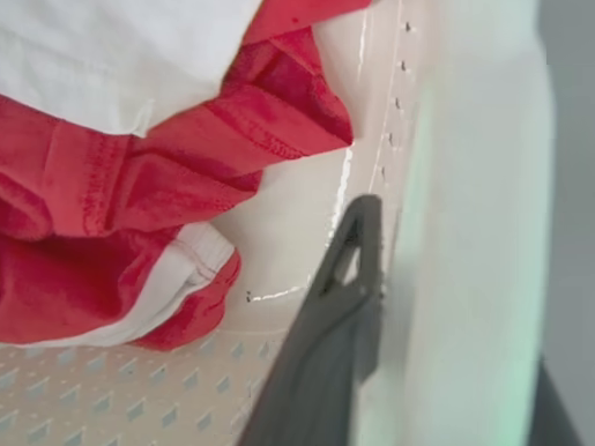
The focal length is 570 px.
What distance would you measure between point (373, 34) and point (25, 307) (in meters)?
0.148

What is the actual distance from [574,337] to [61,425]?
203 millimetres

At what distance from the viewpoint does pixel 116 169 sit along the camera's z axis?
7.62 inches

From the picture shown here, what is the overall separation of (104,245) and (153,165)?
0.036 meters

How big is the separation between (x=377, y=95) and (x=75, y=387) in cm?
15.0

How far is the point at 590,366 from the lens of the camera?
9.61 inches

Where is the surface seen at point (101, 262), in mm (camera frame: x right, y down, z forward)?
(-67, 13, 215)

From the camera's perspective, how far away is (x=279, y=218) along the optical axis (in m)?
0.232

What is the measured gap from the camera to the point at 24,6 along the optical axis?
17.4cm

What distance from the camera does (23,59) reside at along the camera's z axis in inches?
6.99

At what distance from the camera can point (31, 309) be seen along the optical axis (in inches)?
8.16

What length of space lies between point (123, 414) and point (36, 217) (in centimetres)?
7.4

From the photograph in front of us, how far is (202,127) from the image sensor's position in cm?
19.8

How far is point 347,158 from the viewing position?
218 millimetres

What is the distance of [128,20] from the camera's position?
0.581ft

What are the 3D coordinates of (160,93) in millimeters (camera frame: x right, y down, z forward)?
(-42, -41, 185)

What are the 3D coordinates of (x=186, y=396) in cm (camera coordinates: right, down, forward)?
(-3.9, 6.2, 22.2)

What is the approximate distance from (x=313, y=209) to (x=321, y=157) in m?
0.021
